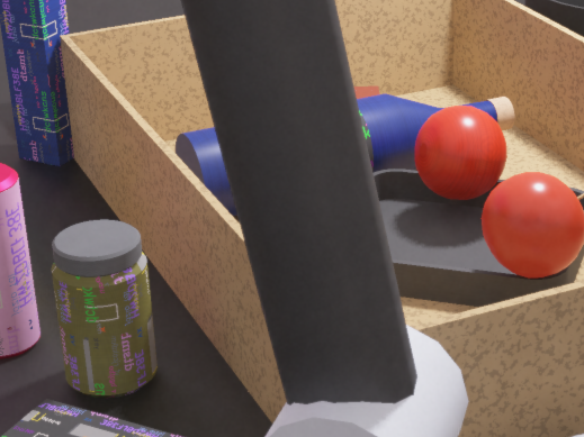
**Question:** From pixel 505,312, how far is the box seen at 34,39?
Options: 0.196 metres | 1.079 metres | 0.346 metres | 0.611 metres
**Answer:** 0.611 metres

**Question:** Tell me the depth offset from pixel 170,363 to the box seen at 34,39.
Options: 0.059 metres | 0.028 metres | 0.266 metres | 0.125 metres
**Answer:** 0.266 metres

**Question:** What's the range from the camera to pixel 377,242?
Options: 0.676 metres | 0.474 metres
**Answer:** 0.676 metres

**Question:** Distance of pixel 549,362 from the lens?
Options: 0.877 metres | 1.397 metres
**Answer:** 0.877 metres

**Question:** What distance separates pixel 464,321 from the camera?
Options: 0.838 metres | 1.187 metres | 0.592 metres
**Answer:** 0.838 metres

**Question:** For this image, determine the depth of pixel 222,164.
Options: 0.397 metres | 0.686 metres | 1.187 metres
**Answer:** 1.187 metres

**Question:** How far back from the lens is pixel 505,312?
Options: 0.848 metres | 0.437 metres | 3.191 metres | 1.645 metres
**Answer:** 0.848 metres

